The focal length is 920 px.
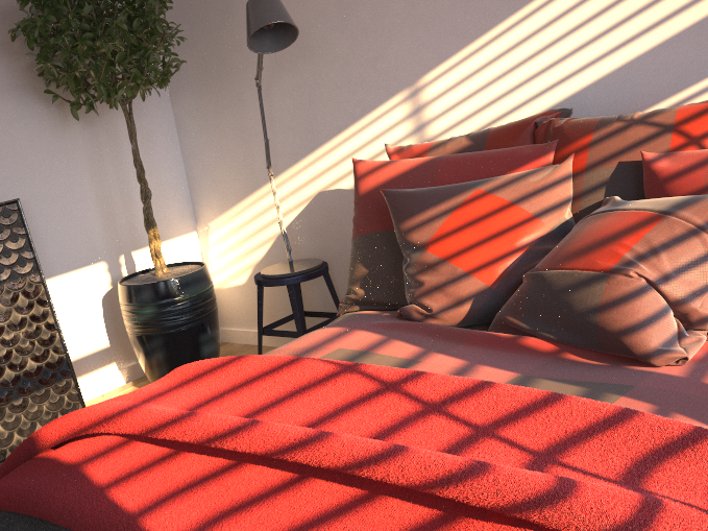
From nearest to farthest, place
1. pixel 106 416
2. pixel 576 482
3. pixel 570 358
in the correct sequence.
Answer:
pixel 576 482 < pixel 106 416 < pixel 570 358

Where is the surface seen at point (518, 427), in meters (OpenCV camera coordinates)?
(0.31, 0.31, 1.76)

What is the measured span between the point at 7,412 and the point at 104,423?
1.84 m

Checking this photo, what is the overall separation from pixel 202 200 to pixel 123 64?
0.96 meters

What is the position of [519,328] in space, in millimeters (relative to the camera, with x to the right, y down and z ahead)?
(438, 167, 2477)

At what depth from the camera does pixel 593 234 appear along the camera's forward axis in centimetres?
243

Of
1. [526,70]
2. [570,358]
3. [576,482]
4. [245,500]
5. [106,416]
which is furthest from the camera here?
[526,70]

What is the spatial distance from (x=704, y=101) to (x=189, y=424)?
74.8 inches

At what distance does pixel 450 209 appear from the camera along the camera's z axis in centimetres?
290

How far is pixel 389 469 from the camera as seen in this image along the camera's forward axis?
1.58 metres

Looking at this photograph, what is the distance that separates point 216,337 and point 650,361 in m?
2.46

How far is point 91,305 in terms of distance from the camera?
4.33m

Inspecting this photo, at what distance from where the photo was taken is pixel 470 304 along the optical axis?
2713 millimetres

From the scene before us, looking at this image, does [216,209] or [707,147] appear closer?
[707,147]

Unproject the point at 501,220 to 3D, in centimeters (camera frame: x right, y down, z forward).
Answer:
(44, -13, 282)

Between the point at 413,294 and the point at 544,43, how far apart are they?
115 cm

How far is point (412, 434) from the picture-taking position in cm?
182

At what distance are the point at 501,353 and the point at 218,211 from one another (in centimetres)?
257

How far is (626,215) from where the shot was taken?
2.43 m

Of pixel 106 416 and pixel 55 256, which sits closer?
pixel 106 416

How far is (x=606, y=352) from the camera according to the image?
7.37ft

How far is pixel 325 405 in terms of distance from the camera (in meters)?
2.02
